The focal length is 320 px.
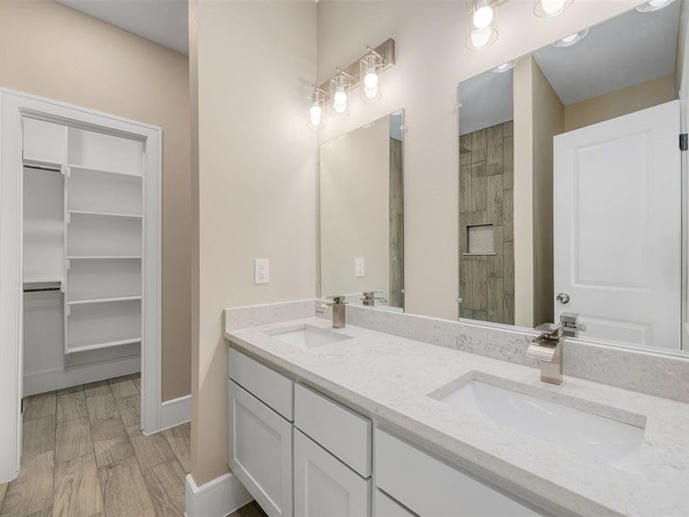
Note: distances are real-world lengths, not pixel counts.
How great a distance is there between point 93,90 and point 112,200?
1.33 m

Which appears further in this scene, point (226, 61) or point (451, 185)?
point (226, 61)

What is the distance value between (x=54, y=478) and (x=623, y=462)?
2.52 m

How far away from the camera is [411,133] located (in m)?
1.44

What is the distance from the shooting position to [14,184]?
175 cm

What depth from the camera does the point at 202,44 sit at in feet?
4.82

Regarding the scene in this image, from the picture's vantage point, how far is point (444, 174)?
4.31 feet

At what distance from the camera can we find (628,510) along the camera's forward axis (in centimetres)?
45

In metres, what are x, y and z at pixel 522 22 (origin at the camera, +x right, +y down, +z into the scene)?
(0.61, -0.81, 1.10)

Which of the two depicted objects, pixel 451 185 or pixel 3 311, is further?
pixel 3 311

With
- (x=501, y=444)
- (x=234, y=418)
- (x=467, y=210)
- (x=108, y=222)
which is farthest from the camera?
(x=108, y=222)

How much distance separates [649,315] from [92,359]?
13.0 feet

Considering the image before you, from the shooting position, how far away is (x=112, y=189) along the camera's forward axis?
307 centimetres

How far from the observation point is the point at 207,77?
148cm

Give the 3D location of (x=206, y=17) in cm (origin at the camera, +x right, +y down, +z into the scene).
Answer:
(-63, -111, 147)

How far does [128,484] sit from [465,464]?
1.91m

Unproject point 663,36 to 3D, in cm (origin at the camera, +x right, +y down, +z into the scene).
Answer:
(87, -60, 87)

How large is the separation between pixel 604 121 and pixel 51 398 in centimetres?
398

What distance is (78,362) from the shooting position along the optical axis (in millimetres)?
2971

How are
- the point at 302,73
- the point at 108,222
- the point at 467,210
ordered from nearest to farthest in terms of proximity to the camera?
the point at 467,210 < the point at 302,73 < the point at 108,222

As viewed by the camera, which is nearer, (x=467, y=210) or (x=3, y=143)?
(x=467, y=210)

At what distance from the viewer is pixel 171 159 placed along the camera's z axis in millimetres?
2288

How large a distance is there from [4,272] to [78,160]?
1623 mm
